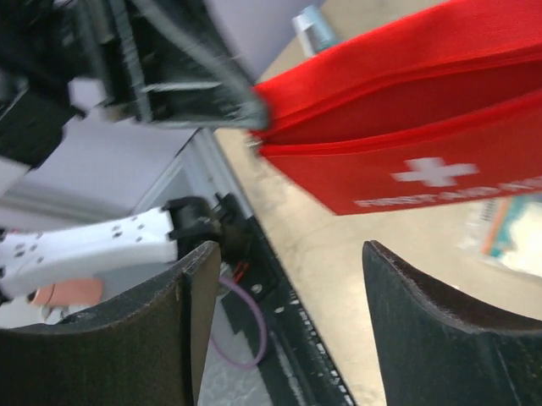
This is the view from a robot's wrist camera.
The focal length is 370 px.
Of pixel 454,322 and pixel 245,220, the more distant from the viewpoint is pixel 245,220.
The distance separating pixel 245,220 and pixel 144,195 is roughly 33.7 cm.
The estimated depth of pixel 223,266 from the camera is 61.3 cm.
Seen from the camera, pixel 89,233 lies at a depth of 47.5 cm.
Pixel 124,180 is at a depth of 80.4 cm.
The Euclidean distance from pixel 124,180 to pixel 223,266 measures 33.9 cm.
